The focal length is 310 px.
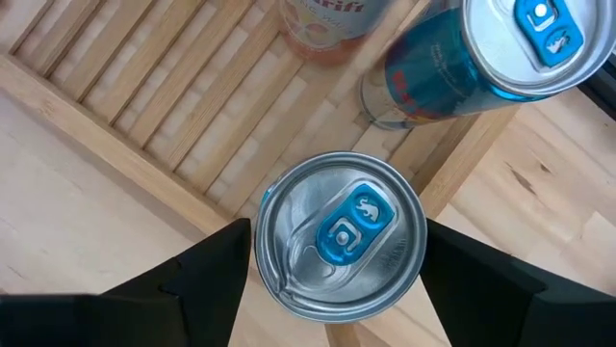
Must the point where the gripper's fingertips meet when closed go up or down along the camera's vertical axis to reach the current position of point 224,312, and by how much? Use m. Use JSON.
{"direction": "down", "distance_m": 0.017}

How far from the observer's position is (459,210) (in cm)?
24.0

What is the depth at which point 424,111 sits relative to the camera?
15.1 centimetres

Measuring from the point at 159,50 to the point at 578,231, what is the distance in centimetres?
34.8

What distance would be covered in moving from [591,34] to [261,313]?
0.236 m

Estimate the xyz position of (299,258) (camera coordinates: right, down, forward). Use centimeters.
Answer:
(-0.2, 2.5, 9.3)

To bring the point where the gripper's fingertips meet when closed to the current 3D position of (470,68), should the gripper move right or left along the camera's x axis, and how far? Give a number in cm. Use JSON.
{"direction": "right", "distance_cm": 4.4}

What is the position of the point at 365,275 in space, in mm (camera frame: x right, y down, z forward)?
(18, 30, 93)

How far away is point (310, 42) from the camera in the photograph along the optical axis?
18.4 centimetres

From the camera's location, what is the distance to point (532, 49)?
0.098m

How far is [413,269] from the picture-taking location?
93 millimetres

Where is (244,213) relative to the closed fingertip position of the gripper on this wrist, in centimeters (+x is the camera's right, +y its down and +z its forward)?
(-5.4, 0.9, 11.8)

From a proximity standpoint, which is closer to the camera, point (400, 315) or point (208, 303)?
point (208, 303)

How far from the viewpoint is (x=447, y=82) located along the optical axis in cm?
11.7

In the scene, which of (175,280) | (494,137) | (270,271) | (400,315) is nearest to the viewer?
(175,280)

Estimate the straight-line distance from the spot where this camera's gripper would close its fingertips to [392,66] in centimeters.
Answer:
9.1

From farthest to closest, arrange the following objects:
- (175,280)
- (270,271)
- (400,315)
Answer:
(400,315) > (270,271) > (175,280)

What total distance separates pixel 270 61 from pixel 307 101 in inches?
1.52

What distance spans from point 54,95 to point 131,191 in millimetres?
77

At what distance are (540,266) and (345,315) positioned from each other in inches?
9.25

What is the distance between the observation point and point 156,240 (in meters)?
0.228

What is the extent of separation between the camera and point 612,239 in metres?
0.249

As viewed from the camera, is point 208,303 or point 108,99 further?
point 108,99

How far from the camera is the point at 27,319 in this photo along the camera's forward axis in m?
0.036

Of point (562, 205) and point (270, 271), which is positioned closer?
point (270, 271)

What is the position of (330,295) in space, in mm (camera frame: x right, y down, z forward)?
(8, 36, 93)
